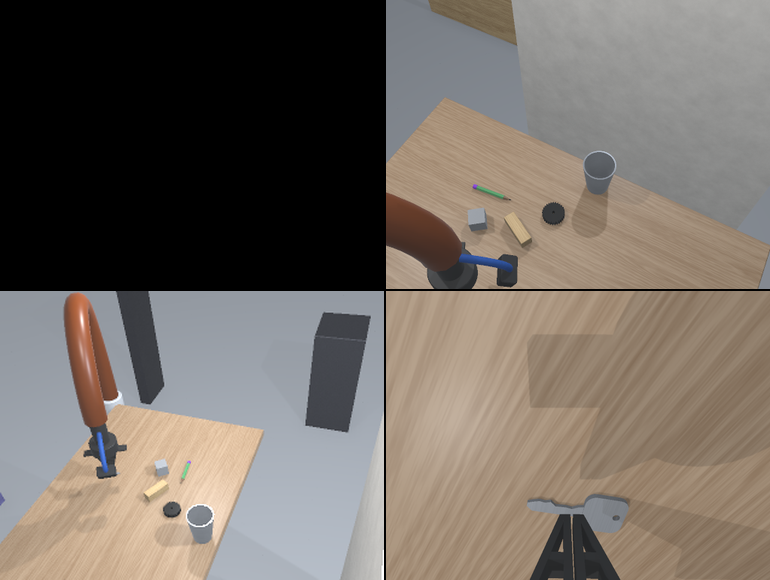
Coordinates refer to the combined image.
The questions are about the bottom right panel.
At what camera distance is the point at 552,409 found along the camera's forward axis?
0.116m

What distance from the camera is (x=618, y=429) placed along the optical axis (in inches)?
4.84

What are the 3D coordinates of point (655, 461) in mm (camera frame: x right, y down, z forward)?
(37, 13, 133)

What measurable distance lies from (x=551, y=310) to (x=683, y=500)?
0.372ft

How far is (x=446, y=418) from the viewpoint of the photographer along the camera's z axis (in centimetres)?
11.4

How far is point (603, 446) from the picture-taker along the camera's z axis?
0.126m

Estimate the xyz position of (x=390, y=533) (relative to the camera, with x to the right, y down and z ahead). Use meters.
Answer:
(-0.105, 0.055, 0.144)

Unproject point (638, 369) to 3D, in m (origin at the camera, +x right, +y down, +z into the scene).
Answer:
(0.024, -0.026, 0.110)

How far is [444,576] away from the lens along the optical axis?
0.537ft

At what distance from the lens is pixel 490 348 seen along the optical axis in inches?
4.00

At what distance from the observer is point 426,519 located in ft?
0.460

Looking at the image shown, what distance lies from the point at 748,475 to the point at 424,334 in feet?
0.524

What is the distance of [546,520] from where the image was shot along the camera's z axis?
0.147m

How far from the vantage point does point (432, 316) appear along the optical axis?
9.5cm

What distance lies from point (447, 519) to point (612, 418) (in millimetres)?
102
